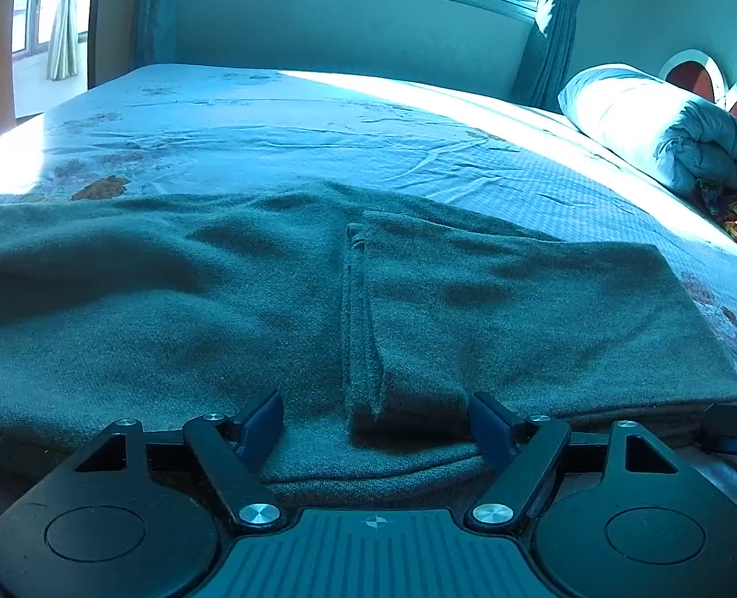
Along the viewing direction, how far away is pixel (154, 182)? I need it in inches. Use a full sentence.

The camera sees pixel (154, 182) at a depth of 12.9 inches.

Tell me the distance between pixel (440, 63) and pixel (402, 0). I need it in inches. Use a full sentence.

The actual distance between pixel (440, 63) and pixel (402, 0) is close to 13.0 inches.

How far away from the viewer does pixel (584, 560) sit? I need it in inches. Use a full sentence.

The camera is separated from pixel (584, 560) by 1.7 inches.

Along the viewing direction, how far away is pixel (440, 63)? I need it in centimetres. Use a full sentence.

In camera coordinates, pixel (440, 63) has a depth of 147.0 centimetres.

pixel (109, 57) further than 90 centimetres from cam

yes

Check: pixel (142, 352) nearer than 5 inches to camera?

no

